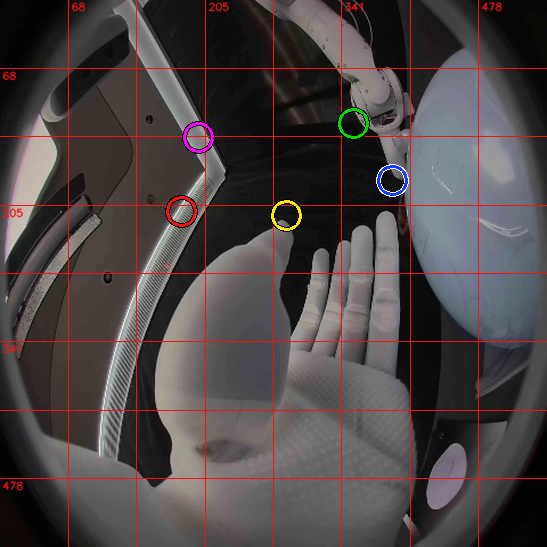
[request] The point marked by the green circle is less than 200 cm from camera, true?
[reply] yes
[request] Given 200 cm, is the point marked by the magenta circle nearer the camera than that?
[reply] yes
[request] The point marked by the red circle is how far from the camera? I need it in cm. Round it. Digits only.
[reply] 119
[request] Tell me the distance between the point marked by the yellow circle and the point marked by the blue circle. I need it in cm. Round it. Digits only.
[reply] 74
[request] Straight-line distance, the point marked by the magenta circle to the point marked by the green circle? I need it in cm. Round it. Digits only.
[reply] 135
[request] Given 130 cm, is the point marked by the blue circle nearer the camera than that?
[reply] yes
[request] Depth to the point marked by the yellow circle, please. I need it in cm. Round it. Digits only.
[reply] 96
